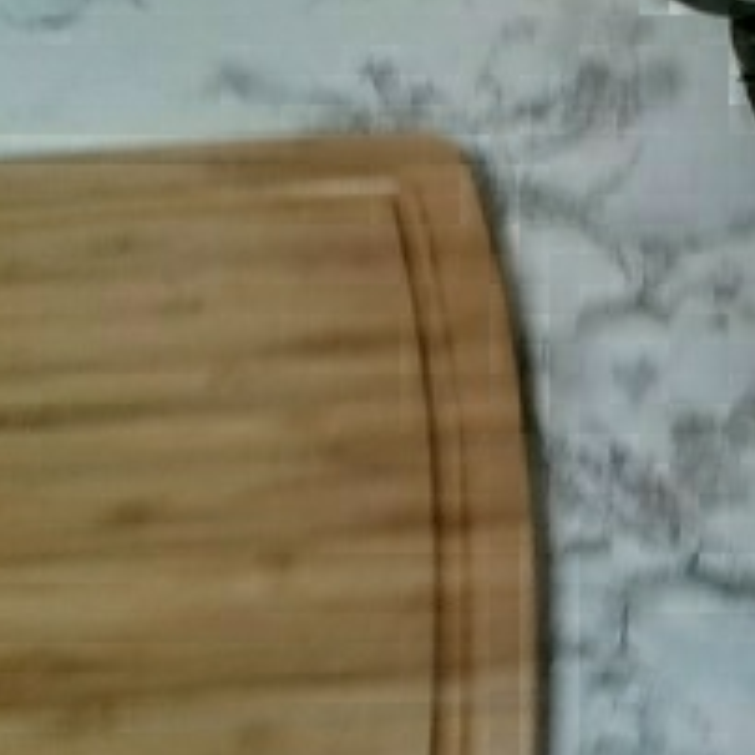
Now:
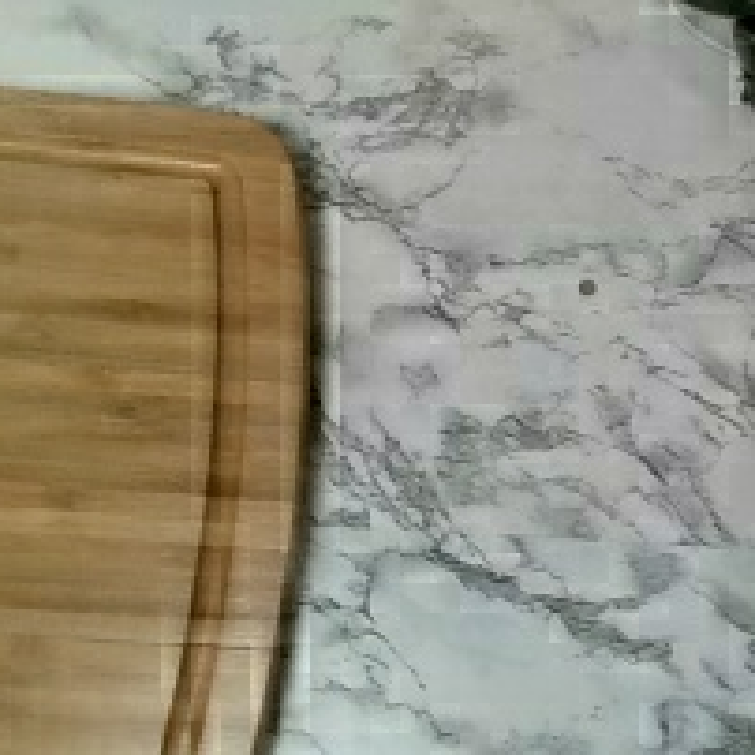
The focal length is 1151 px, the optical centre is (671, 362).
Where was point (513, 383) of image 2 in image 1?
[740, 365]
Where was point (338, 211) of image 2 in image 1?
[522, 215]
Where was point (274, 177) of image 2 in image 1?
[453, 184]
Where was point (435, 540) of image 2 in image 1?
[689, 556]
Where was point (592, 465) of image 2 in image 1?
out of view
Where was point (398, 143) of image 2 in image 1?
[570, 139]
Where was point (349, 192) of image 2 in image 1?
[530, 195]
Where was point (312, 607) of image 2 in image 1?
[565, 654]
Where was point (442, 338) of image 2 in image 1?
[653, 333]
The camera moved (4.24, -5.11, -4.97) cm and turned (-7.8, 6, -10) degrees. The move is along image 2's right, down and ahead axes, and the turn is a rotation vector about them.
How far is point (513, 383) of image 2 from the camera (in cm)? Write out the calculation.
Match in image 1: (740, 365)
Lens distortion: small
Without the rotation = (740, 365) rotated by (7.8, -6, 10) degrees = (632, 210)
Disparity in y = 210 - 383 = -173 px
Pixels from centre = 210 - 362 = -152 px
Depth = (focal length × move down - pixels from centre × move ahead) / disparity = (1151 × (-5.11) - (-152) × (-4.97)) / (-173) = (-5881.61 - 755.44) / (-173) = -6637.05 / (-173) = 38.4 cm
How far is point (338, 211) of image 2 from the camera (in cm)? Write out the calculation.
Match in image 1: (522, 215)
Lens distortion: small
Without the rotation = (522, 215) rotated by (7.8, -6, 10) degrees = (435, 12)
Disparity in y = 12 - 211 = -199 px
Pixels from centre = 12 - 362 = -350 px
Depth = (focal length × move down - pixels from centre × move ahead) / disparity = (1151 × (-5.11) - (-350) × (-4.97)) / (-199) = (-5881.61 - 1739.5) / (-199) = -7621.11 / (-199) = 38.3 cm
